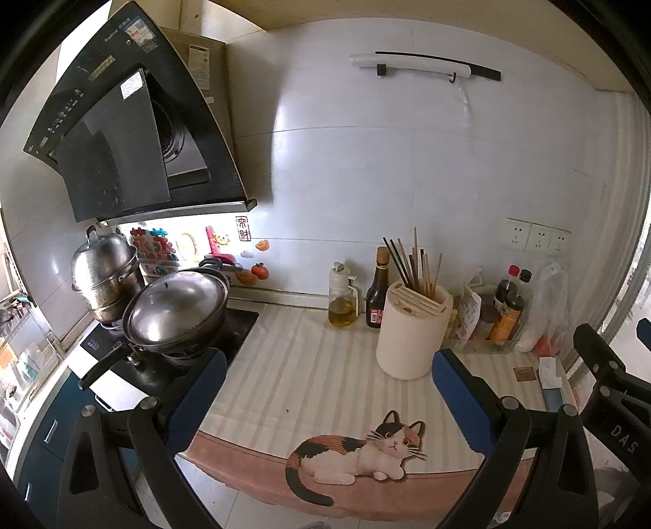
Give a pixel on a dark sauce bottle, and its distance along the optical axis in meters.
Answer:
(376, 297), 0.637 meters

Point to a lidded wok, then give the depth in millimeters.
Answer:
[175,309], 527 millimeters

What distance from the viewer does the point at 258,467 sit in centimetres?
36.4

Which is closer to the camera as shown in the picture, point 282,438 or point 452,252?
point 282,438

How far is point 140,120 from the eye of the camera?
12.83 inches

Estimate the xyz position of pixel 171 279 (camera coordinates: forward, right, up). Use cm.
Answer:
(59.7, -43.5, -1.1)

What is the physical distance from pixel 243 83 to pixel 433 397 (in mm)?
879

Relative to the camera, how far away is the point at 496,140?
41.3cm

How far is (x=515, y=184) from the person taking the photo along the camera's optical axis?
1.484ft

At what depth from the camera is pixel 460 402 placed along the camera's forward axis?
80 millimetres

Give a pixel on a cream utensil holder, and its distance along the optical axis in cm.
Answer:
[411, 330], 45.2 cm

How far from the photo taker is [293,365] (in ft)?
1.950

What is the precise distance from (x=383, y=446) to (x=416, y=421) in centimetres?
9.2

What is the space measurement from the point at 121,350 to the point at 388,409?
748 millimetres

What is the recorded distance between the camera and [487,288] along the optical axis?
0.599 metres

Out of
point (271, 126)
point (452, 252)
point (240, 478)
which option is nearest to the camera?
point (240, 478)

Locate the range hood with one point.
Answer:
(122,134)

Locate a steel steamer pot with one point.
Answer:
(104, 277)

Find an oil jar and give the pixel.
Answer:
(344, 301)

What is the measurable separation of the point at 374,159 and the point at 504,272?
0.475 metres

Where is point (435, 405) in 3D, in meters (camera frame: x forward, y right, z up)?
(0.471, 0.243, -0.292)

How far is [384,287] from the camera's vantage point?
62.4cm

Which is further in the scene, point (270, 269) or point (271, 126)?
point (270, 269)
